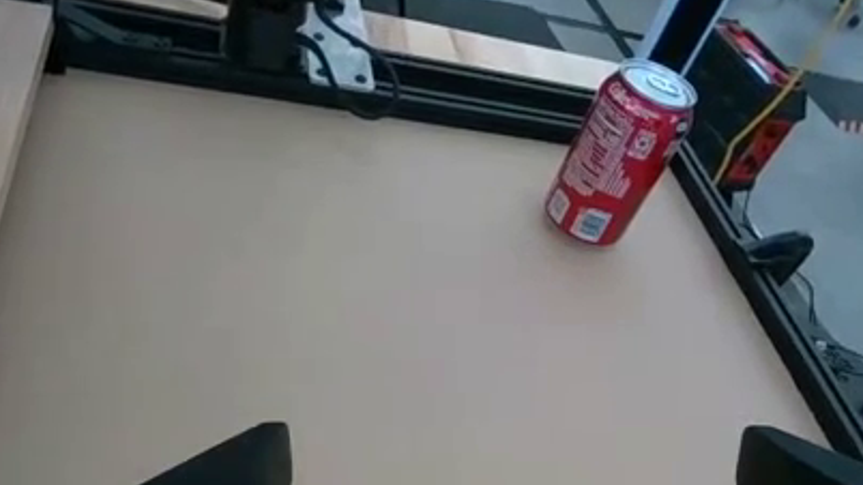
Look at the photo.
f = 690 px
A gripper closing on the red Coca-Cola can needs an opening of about 6.1 cm.
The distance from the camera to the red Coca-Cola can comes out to 44.4 cm.
